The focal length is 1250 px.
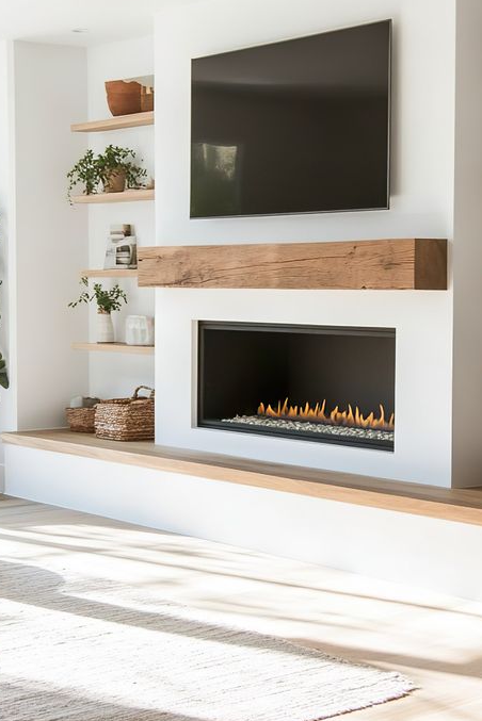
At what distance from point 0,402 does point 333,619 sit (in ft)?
11.4

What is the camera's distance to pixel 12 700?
3.44 meters

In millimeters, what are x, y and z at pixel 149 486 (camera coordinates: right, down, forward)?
(-446, 616, 6113)

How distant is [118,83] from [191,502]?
2.44 meters

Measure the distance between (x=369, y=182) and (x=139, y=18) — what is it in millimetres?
1940

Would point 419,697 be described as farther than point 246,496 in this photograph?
No

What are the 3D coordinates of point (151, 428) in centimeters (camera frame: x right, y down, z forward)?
(-48, 36, 667)

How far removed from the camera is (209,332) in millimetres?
6295

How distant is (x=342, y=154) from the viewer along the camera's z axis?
5.37 meters

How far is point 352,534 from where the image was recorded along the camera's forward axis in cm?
508

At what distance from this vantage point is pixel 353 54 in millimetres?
5288

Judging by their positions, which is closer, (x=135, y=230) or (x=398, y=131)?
(x=398, y=131)

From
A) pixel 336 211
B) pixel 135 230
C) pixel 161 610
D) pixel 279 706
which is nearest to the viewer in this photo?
pixel 279 706

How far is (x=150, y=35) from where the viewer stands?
693 centimetres

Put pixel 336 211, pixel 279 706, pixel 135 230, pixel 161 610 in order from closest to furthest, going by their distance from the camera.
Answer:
pixel 279 706
pixel 161 610
pixel 336 211
pixel 135 230

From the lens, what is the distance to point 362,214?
17.7ft

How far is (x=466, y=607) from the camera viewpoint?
14.9ft

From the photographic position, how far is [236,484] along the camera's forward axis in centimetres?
561

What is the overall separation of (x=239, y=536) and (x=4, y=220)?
2613 millimetres

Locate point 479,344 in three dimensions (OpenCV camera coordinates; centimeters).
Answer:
(97, -7, 507)

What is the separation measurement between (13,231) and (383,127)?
2.71m

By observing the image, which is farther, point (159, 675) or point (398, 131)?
point (398, 131)

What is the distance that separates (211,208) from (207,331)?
25.7 inches
